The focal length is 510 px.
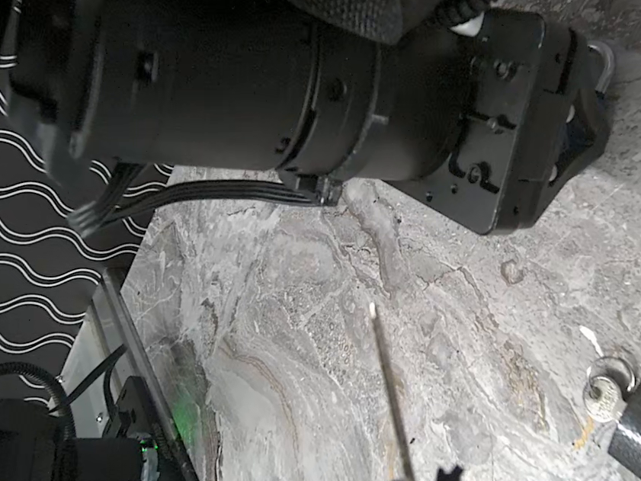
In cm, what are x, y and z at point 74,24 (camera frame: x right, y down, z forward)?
(-4.5, -3.9, 10.7)

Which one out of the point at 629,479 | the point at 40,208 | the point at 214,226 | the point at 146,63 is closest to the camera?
the point at 146,63

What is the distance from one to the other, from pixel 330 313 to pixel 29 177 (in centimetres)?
44.2

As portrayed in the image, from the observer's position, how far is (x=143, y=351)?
56.1cm

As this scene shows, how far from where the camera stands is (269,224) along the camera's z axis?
0.435 meters

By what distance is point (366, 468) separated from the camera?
11.38 inches

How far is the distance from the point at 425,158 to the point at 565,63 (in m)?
0.056

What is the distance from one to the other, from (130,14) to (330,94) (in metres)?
0.047

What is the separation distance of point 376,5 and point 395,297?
213mm

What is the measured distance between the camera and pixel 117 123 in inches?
4.56

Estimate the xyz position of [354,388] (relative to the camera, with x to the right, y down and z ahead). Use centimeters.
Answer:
(2.3, 8.2, 31.2)

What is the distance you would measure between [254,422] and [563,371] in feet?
0.774

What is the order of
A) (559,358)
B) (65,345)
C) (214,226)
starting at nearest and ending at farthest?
(559,358)
(214,226)
(65,345)

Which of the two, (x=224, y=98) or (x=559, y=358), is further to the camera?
(x=559, y=358)

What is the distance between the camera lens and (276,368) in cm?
37.9

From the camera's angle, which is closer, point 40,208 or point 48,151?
point 48,151

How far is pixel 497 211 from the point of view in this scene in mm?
152

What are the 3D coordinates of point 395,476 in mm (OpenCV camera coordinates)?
(42, 116, 272)

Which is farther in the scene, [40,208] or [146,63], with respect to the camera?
[40,208]

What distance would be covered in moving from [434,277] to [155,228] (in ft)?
1.379

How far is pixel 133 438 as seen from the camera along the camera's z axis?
47.8 centimetres

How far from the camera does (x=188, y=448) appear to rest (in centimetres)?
44.6

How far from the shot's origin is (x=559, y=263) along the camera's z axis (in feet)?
0.731
